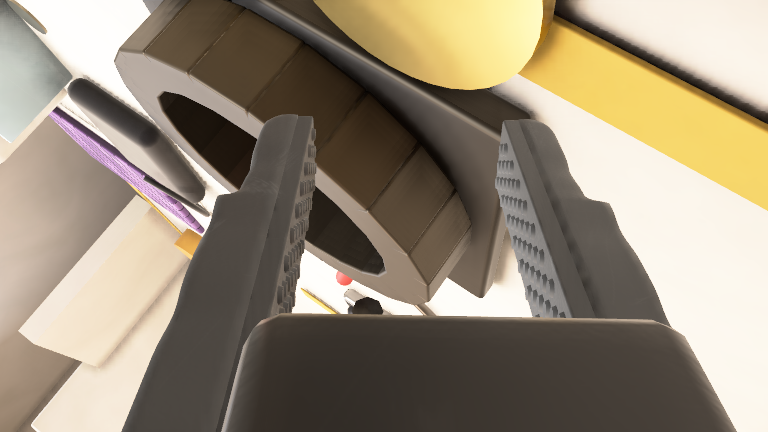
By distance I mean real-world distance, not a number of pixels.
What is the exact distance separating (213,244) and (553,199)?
2.36 inches

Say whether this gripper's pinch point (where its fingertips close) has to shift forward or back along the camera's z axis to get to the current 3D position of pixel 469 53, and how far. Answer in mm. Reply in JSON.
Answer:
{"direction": "forward", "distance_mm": 93}

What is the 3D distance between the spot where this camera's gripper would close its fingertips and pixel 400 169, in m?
0.181

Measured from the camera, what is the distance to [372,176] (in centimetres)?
34.2

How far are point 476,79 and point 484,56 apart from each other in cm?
1.5

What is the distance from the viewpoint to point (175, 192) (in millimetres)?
996

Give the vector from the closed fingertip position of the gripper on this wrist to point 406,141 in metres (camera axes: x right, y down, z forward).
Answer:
(0.006, -0.021, 0.182)

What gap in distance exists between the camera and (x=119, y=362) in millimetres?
2214

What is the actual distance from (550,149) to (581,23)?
104 mm

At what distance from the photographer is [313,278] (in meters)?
1.156

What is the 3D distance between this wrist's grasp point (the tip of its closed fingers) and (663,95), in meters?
0.107

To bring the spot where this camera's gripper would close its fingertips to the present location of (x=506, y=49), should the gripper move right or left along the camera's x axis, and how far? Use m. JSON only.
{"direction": "right", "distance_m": 0.036}

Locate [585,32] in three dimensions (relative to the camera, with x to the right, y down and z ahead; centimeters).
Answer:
(6.5, -5.9, 23.2)

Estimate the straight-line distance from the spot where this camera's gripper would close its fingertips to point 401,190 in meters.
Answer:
0.184

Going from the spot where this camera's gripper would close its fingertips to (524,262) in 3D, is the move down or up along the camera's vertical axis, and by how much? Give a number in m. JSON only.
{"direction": "down", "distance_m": 0.024}

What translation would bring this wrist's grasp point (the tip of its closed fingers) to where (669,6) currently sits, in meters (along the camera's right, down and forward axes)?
(0.076, -0.045, 0.038)

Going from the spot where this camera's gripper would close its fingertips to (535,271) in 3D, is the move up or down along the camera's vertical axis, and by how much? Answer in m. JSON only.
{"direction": "down", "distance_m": 0.025}

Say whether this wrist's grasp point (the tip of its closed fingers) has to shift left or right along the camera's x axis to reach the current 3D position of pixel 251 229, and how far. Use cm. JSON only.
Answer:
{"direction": "left", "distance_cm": 2.7}

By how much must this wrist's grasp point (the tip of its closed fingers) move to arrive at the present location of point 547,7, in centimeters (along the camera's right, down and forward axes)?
(4.5, -4.9, 5.5)

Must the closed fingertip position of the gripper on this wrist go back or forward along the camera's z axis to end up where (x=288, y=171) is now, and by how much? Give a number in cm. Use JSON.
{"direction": "back", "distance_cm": 2.9}
